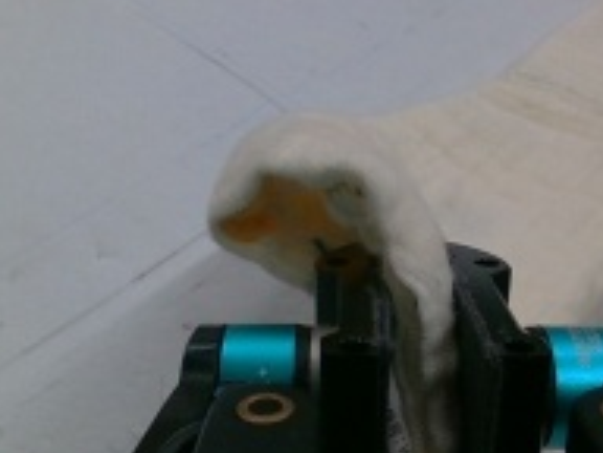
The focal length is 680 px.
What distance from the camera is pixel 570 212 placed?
17.4cm

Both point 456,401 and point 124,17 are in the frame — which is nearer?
point 456,401

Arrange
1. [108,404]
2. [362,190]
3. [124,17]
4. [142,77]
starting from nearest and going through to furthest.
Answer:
[362,190] < [108,404] < [142,77] < [124,17]

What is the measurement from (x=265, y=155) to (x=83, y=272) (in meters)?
0.085

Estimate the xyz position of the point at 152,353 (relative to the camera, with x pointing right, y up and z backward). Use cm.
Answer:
(-3.3, -2.9, -15.3)

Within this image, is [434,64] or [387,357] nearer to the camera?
[387,357]

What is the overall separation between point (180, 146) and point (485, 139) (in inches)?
3.45

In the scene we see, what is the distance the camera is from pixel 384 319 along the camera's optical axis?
0.086 meters

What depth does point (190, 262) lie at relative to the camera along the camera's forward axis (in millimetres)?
173

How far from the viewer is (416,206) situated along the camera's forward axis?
3.74 inches

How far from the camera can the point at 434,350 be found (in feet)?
0.294

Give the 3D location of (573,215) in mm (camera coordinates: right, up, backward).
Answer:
(71, 3, -174)

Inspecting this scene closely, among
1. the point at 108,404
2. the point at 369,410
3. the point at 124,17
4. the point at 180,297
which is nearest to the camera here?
the point at 369,410

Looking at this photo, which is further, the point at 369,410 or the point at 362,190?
the point at 362,190

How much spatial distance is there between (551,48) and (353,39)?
0.070m

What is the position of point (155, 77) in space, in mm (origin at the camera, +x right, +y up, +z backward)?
(-46, 48, -225)

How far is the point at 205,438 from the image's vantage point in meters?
0.065

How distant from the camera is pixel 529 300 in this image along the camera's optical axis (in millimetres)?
155

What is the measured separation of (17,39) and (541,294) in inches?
7.22

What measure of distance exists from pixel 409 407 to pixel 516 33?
0.218 metres

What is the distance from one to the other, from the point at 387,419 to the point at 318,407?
13 millimetres

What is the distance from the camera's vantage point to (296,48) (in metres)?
0.245

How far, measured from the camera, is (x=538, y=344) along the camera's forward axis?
2.96 inches
